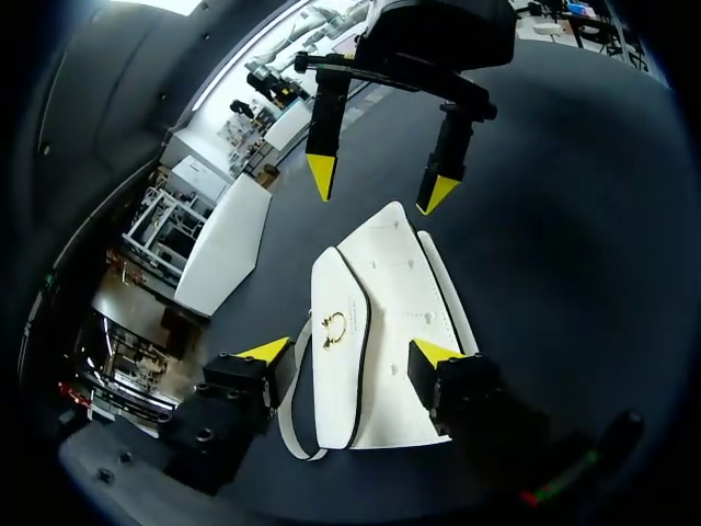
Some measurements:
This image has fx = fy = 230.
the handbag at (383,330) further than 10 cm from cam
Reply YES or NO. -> YES
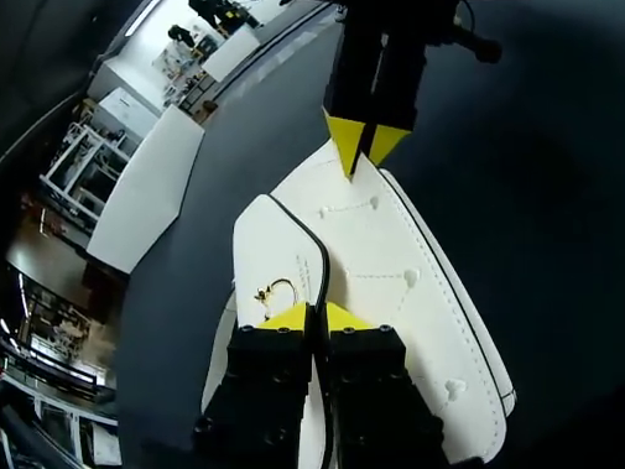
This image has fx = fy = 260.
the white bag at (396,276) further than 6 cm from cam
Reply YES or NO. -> YES
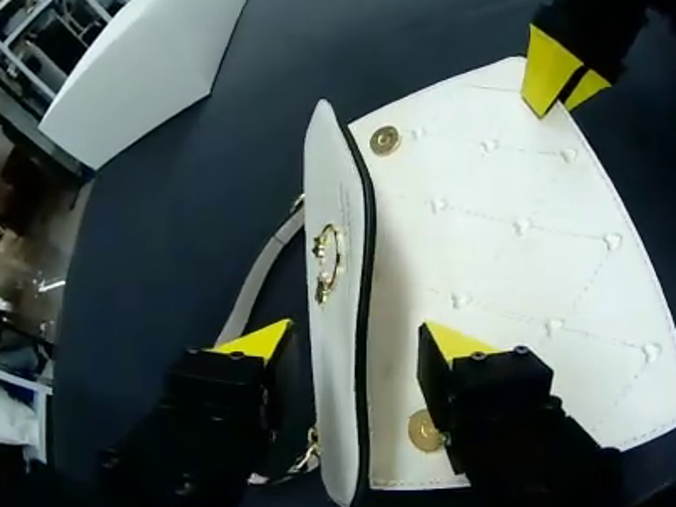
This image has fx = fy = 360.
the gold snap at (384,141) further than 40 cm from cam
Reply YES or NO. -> NO
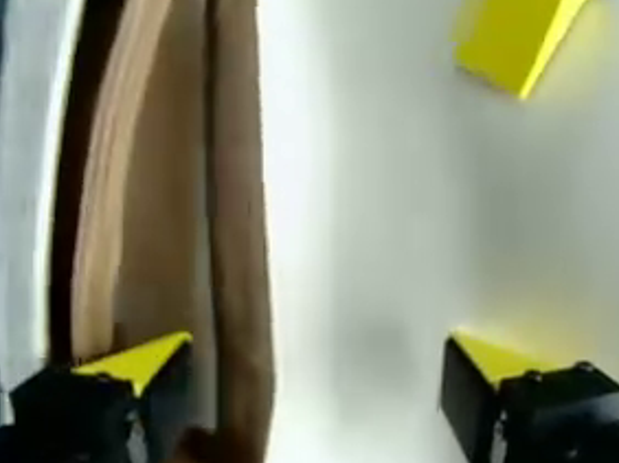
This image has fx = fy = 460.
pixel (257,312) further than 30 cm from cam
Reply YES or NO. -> NO
